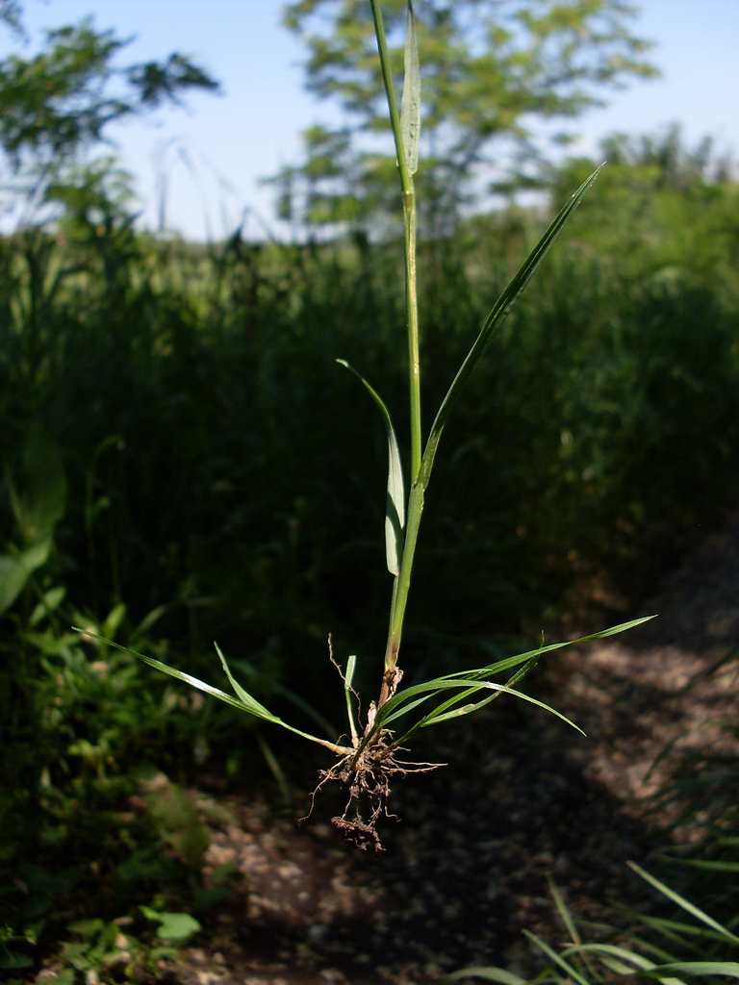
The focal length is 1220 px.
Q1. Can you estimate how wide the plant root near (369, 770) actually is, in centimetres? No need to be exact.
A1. Roughly 4 cm.

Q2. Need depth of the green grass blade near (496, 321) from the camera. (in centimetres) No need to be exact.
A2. 40 cm, roughly.

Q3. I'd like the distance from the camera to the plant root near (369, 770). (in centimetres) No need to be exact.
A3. Close to 42 cm.

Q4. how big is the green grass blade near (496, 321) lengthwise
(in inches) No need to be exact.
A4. My estimate is 5 in.

